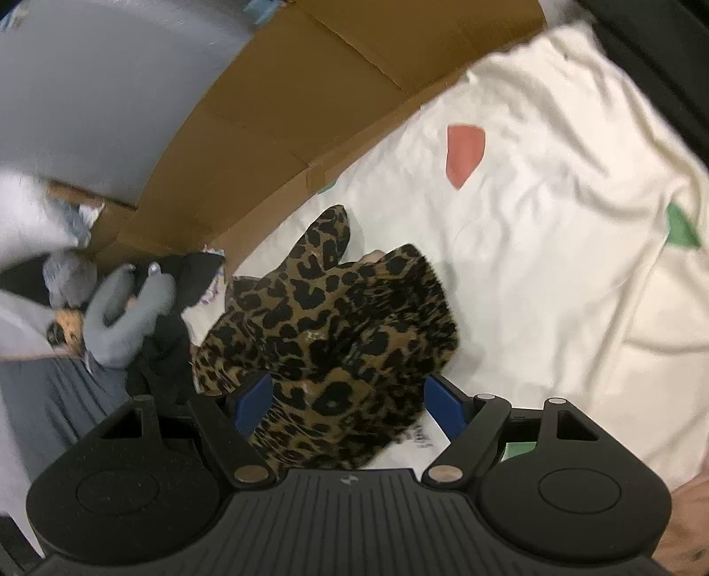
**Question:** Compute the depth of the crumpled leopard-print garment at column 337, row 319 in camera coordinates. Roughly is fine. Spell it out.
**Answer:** twenty-six centimetres

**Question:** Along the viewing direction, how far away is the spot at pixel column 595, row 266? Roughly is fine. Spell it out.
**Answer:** twenty-two centimetres

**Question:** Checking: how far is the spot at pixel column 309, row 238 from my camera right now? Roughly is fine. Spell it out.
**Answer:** thirty-six centimetres

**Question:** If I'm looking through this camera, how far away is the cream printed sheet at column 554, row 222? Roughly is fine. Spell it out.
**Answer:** twenty-five centimetres

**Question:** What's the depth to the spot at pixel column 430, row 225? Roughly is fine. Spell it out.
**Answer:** thirty-four centimetres

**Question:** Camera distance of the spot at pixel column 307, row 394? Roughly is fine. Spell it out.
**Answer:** twenty-one centimetres

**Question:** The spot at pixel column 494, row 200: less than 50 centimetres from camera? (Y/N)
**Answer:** Y

